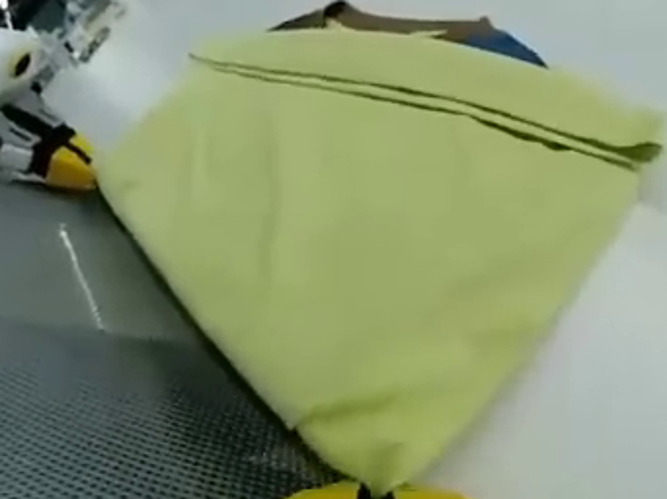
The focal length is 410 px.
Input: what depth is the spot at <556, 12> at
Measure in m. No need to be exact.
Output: 0.18 m
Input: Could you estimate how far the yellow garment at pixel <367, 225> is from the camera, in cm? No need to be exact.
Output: 16 cm
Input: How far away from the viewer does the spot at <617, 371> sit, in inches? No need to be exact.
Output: 4 in
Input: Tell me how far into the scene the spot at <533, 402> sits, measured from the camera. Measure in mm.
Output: 107 mm
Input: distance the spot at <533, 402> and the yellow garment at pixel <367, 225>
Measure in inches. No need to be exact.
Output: 3 in
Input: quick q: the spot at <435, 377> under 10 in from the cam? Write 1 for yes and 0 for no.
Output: 1
